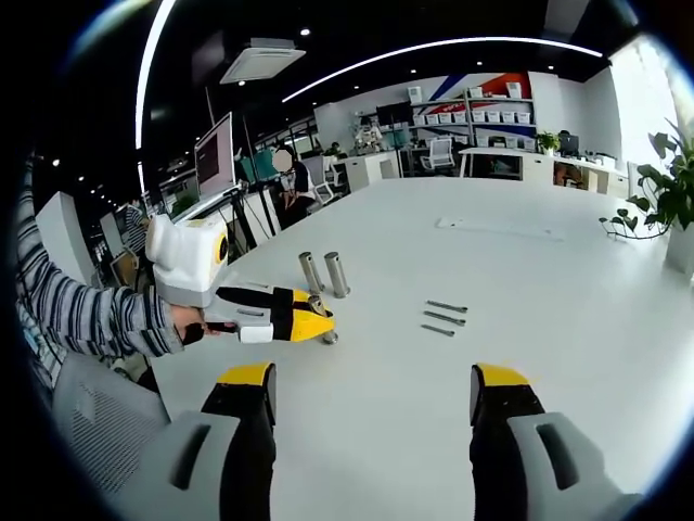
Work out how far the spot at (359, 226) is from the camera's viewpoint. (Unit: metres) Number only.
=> 0.572
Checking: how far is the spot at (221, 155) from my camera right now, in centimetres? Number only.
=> 57.8
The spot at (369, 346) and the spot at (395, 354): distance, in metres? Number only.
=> 0.031
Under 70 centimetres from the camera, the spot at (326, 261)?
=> Yes
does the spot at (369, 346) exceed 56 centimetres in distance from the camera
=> No
